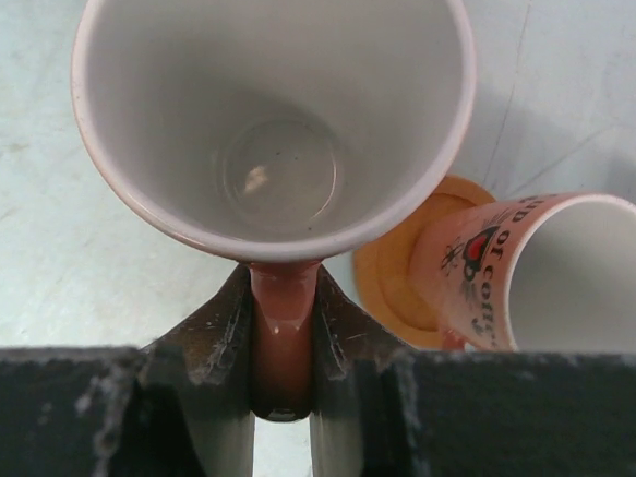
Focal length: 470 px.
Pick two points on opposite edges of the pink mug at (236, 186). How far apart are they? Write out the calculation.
Physical size ≈ 6.2 cm
Edges: (110, 186), (433, 186)
Apparent size = 433 - 110 = 323 px
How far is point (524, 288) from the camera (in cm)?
21.8
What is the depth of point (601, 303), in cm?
18.1
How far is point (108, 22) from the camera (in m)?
0.099
